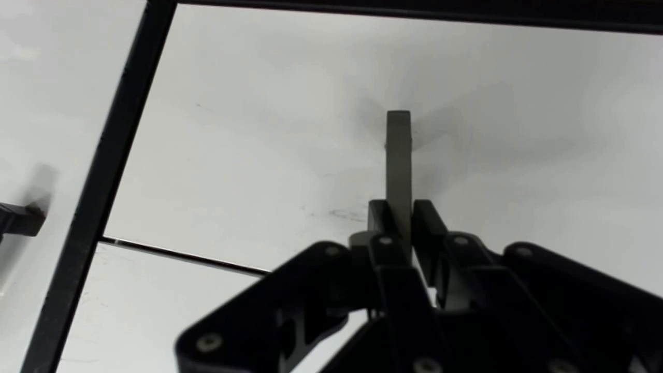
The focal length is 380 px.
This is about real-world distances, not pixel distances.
**Find the distance between the spot at (67, 154) and the spot at (119, 184). Reply in plain English.**
The Euclidean distance from the spot at (67, 154) to the spot at (119, 184) measures 4.7 centimeters.

**need distance the spot at (527, 74) to the spot at (459, 300)
Reply in plain English.**
The estimated distance from the spot at (459, 300) to the spot at (527, 74) is 15.5 centimeters.

**Depth to the spot at (499, 207), please. Reply in plain English.**
The spot at (499, 207) lies at roughly 19.7 centimeters from the camera.

**Tell me which of the spot at (459, 300) and the spot at (527, 74) is more distant from the lens. Reply in plain English.**
In terms of distance to the camera, between the spot at (459, 300) and the spot at (527, 74) the larger belongs to the spot at (527, 74).

**How far away from the viewer does the spot at (67, 154) sit? Reply in plain English.**
Looking through the camera, the spot at (67, 154) is about 24.6 centimeters away.

**What is the depth value of the spot at (464, 68)? Reply in plain English.**
The camera's distance to the spot at (464, 68) comes out to 21.9 centimeters.

**Report the depth value at the spot at (75, 270). Reply in plain English.**
From the lens, the spot at (75, 270) is about 22.4 centimeters away.

**Report the depth value at the spot at (119, 184). Reply in plain English.**
The spot at (119, 184) is at a depth of 23.4 centimeters.

